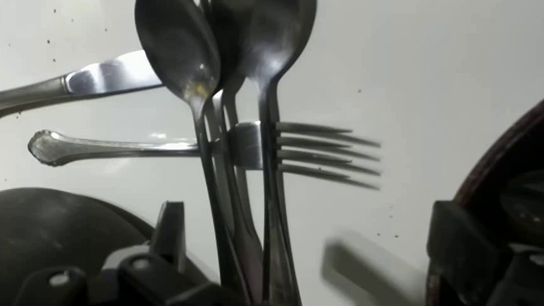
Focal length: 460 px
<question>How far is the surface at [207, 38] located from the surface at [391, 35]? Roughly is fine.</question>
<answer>about 8 centimeters</answer>
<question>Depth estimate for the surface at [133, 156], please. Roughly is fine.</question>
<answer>about 24 centimeters</answer>
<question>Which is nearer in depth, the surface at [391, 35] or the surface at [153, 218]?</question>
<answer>the surface at [391, 35]</answer>
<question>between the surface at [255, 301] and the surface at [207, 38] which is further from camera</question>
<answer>the surface at [255, 301]</answer>
